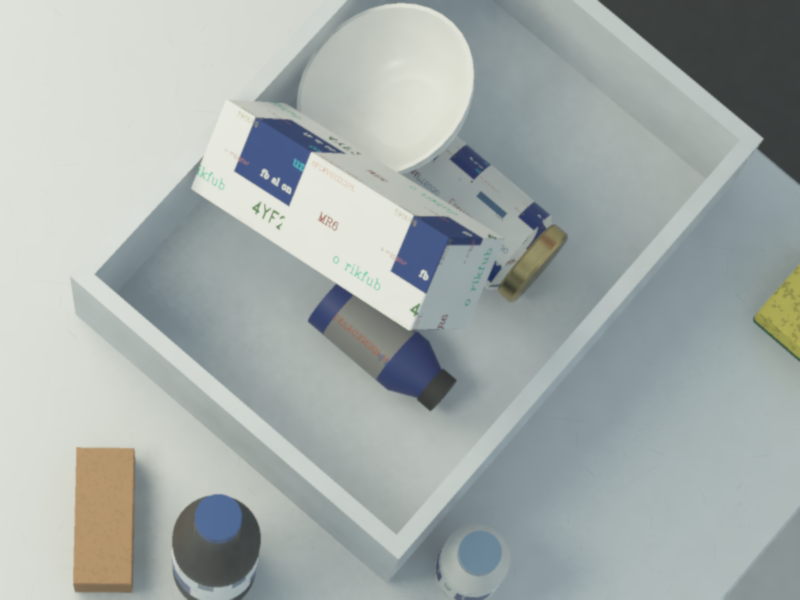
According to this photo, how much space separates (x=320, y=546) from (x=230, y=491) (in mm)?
76

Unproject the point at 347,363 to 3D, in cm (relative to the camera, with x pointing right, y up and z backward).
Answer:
(-3.8, -4.6, -219.0)

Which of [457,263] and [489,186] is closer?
[457,263]

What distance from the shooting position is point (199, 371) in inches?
81.15

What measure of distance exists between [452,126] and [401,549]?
297 millimetres

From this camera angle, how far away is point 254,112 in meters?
2.081

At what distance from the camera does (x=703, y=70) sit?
2956mm

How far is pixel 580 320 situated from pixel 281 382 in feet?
0.741

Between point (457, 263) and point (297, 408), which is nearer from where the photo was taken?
point (457, 263)

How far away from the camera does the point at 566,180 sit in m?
2.234

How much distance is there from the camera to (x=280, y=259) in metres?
2.204

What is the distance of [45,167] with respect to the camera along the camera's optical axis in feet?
7.252

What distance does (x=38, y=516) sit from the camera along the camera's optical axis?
7.056 ft

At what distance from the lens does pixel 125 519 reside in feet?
6.926

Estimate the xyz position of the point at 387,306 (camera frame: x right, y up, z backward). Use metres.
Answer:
(-0.008, -0.004, -2.006)

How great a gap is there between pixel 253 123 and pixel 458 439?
0.947 ft

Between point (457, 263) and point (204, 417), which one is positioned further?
point (204, 417)
